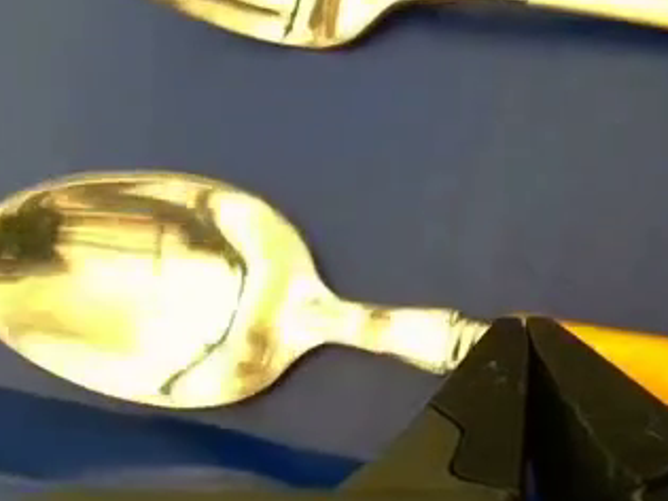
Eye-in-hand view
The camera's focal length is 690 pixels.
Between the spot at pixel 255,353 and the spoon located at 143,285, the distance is 1 inch.
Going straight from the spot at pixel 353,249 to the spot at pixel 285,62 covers 2 inches.
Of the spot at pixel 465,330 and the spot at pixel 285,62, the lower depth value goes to the spot at pixel 465,330.
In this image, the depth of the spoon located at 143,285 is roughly 5 inches.
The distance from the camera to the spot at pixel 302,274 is 5 inches.
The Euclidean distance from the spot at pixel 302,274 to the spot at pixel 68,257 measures 2 inches.
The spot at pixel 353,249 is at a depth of 5 inches.
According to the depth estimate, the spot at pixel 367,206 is 5 inches from the camera.
